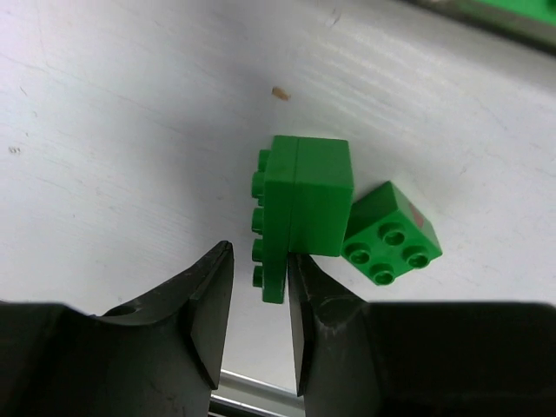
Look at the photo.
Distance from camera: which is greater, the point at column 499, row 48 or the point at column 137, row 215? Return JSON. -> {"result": "point at column 137, row 215"}
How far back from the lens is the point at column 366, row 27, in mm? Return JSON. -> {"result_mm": 106}
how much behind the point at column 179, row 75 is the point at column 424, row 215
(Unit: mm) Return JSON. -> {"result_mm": 26}
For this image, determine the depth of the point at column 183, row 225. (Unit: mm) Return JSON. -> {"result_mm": 167}
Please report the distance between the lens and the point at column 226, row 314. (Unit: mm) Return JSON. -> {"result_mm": 124}
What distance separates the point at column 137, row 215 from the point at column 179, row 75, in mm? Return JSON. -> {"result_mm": 76}
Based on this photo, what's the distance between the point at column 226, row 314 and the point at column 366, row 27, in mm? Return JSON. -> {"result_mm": 107}
